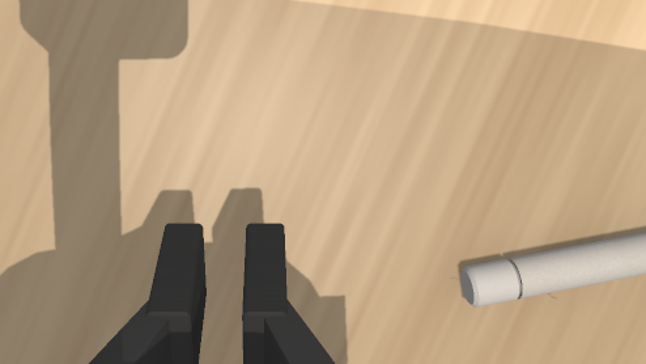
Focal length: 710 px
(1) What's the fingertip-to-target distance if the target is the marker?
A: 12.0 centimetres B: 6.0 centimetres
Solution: A
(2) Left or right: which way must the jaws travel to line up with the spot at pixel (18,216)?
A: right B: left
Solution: B
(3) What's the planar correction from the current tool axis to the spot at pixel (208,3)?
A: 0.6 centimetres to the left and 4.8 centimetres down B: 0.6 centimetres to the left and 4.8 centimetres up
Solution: B
